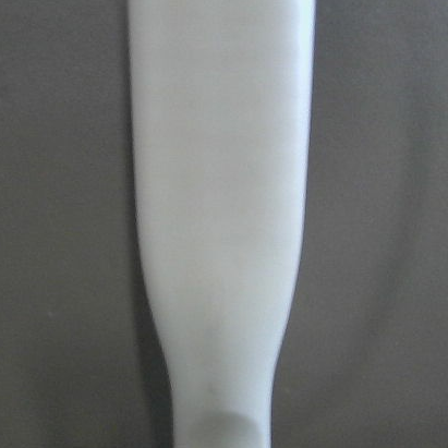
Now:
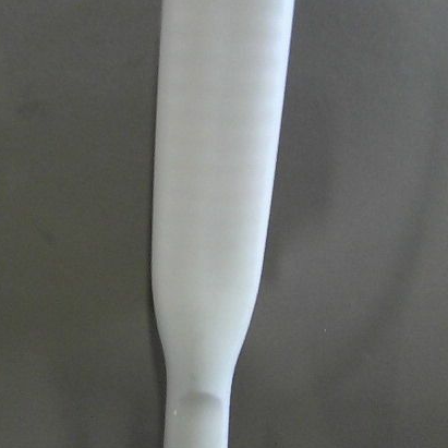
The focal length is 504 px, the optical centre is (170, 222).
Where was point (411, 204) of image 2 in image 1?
[319, 228]
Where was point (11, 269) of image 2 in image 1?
out of view
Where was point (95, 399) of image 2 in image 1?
out of view
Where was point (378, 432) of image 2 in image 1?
out of view
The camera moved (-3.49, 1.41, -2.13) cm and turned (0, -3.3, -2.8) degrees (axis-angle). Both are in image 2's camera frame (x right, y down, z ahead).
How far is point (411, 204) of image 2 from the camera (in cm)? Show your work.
Match in image 1: (319, 228)
Lens distortion: small
Without the rotation = (319, 228) rotated by (0, 3.3, 2.8) degrees = (351, 236)
Disparity in x = 351 - 411 = -60 px
Pixels from centre = 351 - 170 = 181 px
Depth = (focal length * move right - pixels from centre * move ahead) / disparity = (504 * (-3.49) - 181 * (-2.13)) / (-60) = (-1758.96 - (-385.53)) / (-60) = -1373.43 / (-60) = 22.9 cm
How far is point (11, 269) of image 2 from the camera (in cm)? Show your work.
Match in image 1: out of view, so can't triangulate
Estimated depth: about 23.8 cm
